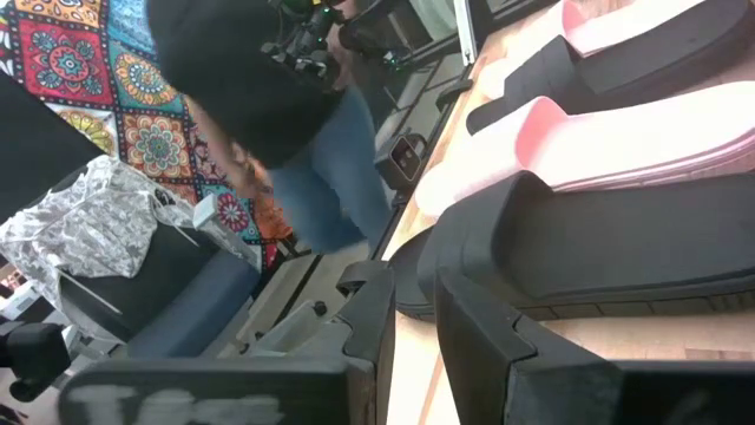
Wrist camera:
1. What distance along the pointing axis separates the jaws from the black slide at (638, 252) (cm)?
approx. 8.3 cm
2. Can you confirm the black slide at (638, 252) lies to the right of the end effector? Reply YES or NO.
YES
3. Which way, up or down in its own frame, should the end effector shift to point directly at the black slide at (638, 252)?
down
